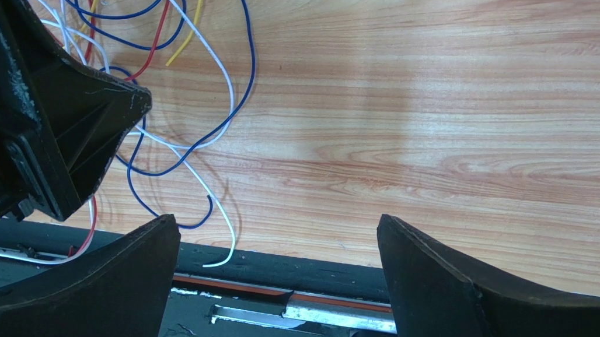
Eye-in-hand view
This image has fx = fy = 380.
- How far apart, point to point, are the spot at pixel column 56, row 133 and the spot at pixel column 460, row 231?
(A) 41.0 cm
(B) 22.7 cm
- B
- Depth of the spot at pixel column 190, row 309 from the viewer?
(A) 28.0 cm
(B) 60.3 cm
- A
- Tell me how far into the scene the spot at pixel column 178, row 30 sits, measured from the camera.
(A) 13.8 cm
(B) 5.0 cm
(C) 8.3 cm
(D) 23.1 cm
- D
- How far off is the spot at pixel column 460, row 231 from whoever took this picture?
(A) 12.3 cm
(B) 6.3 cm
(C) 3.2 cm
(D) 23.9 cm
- D
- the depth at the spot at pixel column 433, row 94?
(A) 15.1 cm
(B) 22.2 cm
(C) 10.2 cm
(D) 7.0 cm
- B
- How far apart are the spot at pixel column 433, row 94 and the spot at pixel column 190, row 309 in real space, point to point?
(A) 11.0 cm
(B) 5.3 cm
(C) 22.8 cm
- C
